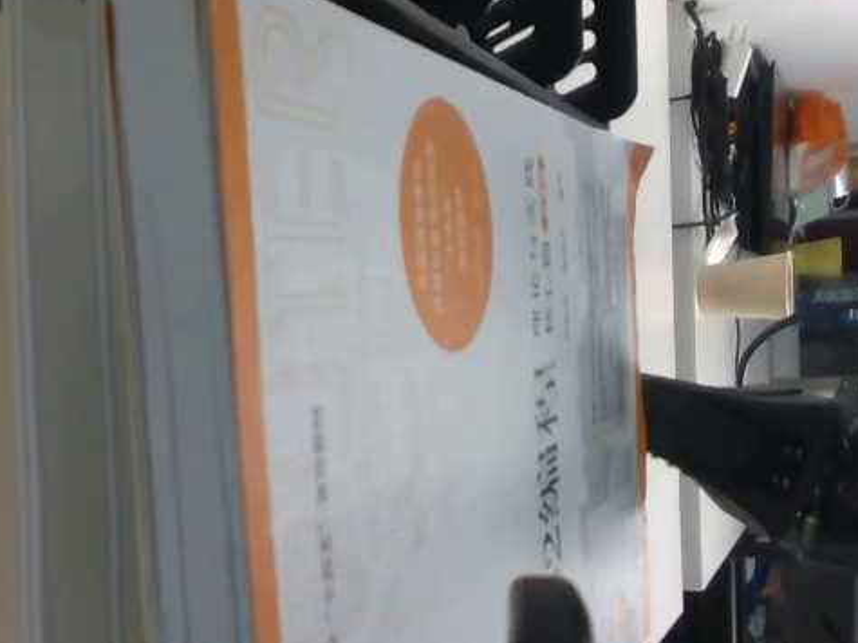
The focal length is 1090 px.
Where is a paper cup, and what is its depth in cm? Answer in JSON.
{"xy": [752, 286], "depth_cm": 120.4}
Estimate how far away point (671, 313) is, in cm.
107.4
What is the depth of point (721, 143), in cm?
128.3
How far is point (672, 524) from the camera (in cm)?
105.9
